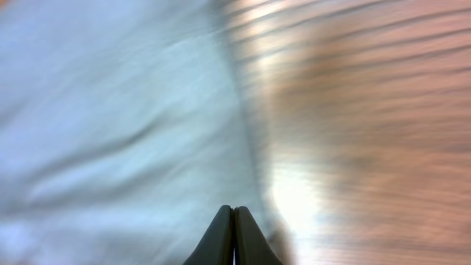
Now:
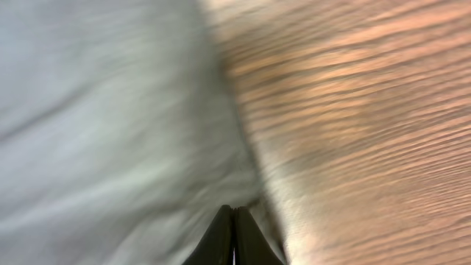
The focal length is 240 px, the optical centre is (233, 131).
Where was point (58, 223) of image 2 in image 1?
[152, 203]
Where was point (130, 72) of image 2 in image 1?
[267, 115]
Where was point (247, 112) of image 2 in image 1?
[359, 182]
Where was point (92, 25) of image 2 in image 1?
[251, 69]
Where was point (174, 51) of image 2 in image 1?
[315, 112]
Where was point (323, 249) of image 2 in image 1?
out of view
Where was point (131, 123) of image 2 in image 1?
[248, 154]
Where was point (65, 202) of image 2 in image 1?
[164, 191]
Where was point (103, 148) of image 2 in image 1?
[215, 164]
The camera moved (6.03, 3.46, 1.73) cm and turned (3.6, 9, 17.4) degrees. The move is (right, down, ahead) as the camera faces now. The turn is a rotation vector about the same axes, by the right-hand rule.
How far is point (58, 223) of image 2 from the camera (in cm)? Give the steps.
In image 1: (152, 203)
Lens distortion: small
Without the rotation = (152, 203) rotated by (-3.6, -9, -17.4) degrees = (136, 254)
Disparity in x = 136 - 58 = 78 px
Pixels from centre = 136 - 233 = -97 px
Depth = (focal length × move right - pixels from centre × move ahead) / disparity = (240 × 6.03 - (-97) × 1.73) / 78 = (1447.2 - (-167.81)) / 78 = 1615.01 / 78 = 20.7 cm
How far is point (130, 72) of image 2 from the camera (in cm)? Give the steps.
In image 1: (267, 115)
Lens distortion: small
Without the rotation = (267, 115) rotated by (-3.6, -9, -17.4) degrees = (226, 126)
Disparity in x = 226 - 130 = 96 px
Pixels from centre = 226 - 233 = -7 px
Depth = (focal length × move right - pixels from centre × move ahead) / disparity = (240 × 6.03 - (-7) × 1.73) / 96 = (1447.2 - (-12.11)) / 96 = 1459.31 / 96 = 15.2 cm
